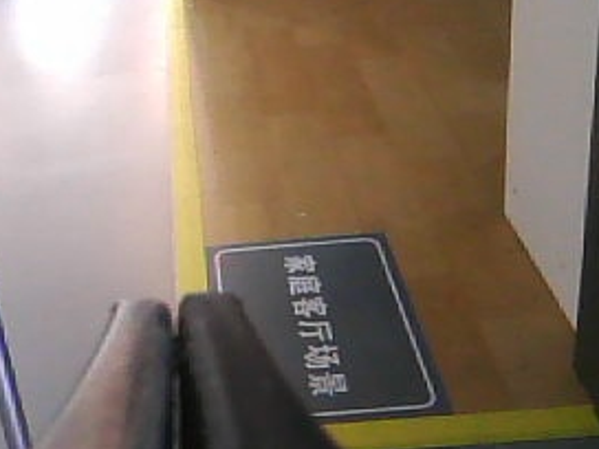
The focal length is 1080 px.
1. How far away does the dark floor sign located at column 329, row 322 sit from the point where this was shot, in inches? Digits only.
65.9
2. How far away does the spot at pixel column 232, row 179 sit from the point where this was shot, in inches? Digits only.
80.8
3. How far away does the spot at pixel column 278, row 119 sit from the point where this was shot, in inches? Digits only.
88.4
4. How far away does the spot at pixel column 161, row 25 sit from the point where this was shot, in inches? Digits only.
107.2
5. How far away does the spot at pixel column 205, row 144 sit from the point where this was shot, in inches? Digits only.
85.4
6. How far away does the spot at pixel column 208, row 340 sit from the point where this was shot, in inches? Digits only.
4.1
